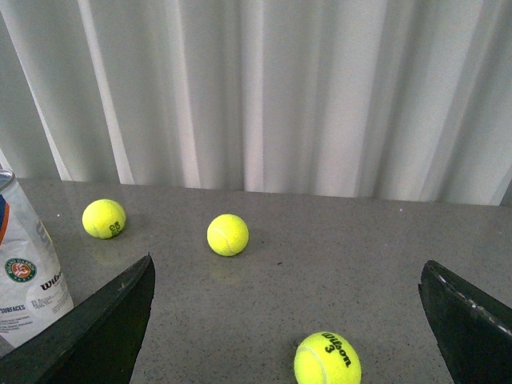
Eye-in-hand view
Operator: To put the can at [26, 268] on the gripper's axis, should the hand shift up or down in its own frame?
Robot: Down.
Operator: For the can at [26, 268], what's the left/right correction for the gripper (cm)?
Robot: Left: 22.8 cm.
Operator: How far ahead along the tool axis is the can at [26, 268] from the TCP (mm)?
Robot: Approximately 149 mm.
